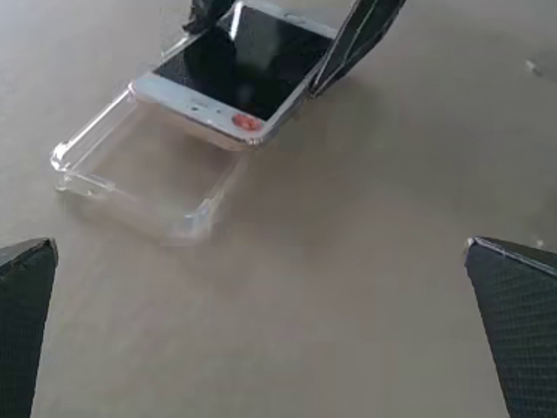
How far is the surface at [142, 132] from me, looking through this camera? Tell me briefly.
227 mm.
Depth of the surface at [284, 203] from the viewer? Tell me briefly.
Depth: 214 mm.
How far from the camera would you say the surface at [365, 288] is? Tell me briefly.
194 mm from the camera.
